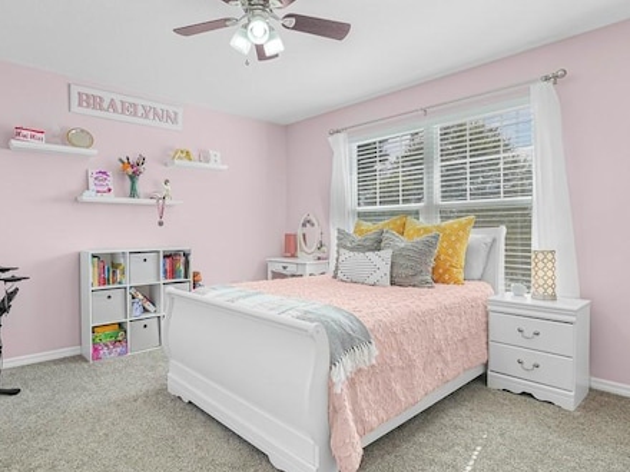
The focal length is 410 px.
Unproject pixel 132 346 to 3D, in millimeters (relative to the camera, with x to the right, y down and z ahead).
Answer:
(-1644, 995, 3608)

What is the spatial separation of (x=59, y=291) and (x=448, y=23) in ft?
12.3

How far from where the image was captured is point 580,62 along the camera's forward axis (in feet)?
9.61

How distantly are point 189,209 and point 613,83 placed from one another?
12.4ft

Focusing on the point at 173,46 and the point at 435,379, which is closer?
the point at 435,379

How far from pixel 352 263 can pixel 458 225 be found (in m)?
0.89

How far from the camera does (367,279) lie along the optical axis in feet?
10.2

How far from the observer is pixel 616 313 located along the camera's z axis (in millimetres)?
2833

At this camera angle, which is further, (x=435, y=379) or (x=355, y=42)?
(x=355, y=42)

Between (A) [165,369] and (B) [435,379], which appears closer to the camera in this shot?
(B) [435,379]

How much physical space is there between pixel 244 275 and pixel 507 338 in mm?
2972

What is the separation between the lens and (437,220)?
381cm

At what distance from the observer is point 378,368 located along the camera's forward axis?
78.1 inches

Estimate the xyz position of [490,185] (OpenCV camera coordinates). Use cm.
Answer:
(146, -43, 347)

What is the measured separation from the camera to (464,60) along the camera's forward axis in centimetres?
335

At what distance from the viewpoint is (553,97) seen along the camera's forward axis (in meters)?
3.00

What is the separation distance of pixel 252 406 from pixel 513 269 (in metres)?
2.38

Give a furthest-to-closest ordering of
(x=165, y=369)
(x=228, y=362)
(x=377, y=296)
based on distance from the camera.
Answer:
(x=165, y=369), (x=377, y=296), (x=228, y=362)

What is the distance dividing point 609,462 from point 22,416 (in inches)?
124

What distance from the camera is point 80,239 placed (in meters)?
3.62

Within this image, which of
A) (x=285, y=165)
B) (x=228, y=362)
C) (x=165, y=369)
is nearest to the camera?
(x=228, y=362)

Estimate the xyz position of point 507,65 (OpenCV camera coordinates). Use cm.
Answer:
(152, -136, 328)

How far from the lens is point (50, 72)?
3.39m
